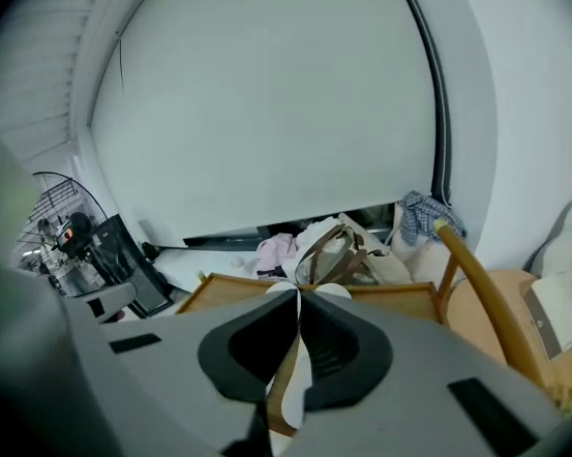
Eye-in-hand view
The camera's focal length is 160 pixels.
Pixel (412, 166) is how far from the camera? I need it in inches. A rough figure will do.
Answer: 19 inches.
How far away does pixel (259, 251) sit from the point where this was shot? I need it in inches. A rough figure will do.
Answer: It's about 34 inches away.
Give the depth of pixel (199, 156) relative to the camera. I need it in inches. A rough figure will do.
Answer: Its depth is about 28 inches.
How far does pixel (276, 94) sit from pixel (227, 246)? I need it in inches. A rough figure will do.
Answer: Looks like 42 inches.
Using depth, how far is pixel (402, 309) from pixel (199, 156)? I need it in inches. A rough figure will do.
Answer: approx 38 inches
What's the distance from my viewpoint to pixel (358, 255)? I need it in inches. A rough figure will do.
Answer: 18 inches, roughly.
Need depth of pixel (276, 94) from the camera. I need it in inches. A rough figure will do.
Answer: The depth is 18 inches.
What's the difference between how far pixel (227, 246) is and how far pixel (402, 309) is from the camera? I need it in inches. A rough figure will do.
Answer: Pixel (227, 246) sits 39 inches further back.
